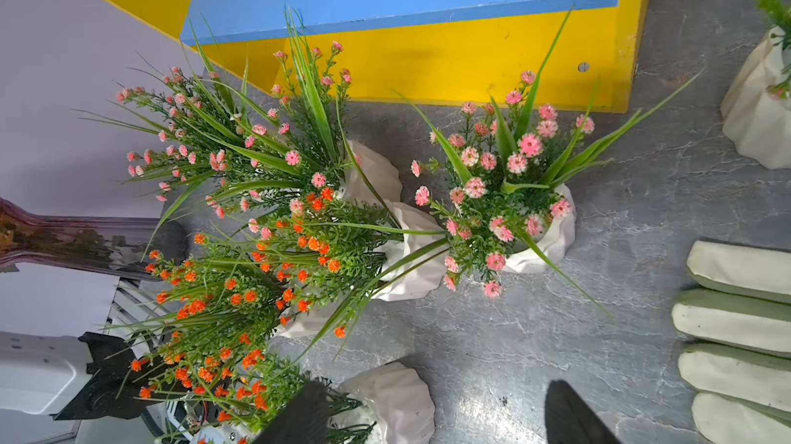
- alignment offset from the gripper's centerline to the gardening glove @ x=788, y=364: right by 9.2 inches, then down by 3.6 inches
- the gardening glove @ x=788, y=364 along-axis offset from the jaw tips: 3.6 inches
